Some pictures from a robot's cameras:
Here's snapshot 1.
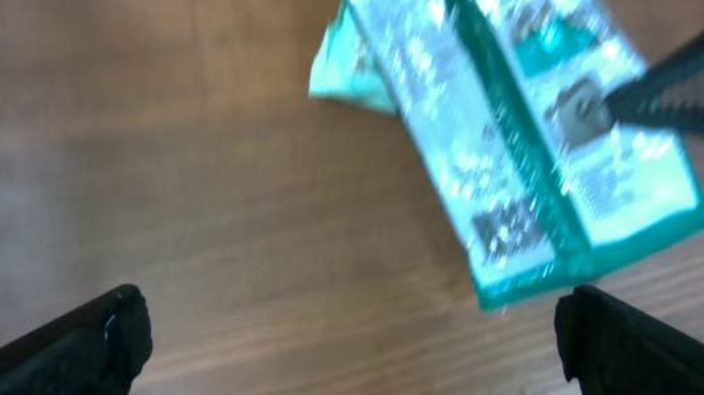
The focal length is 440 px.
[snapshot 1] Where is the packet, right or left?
right

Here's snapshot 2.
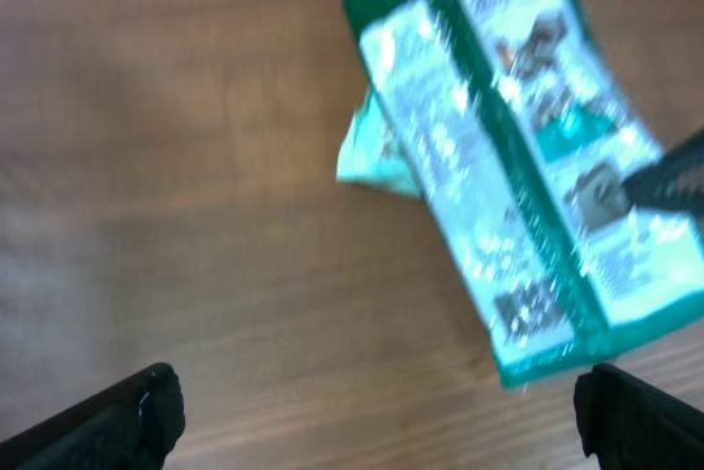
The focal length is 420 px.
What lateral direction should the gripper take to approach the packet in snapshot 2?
right

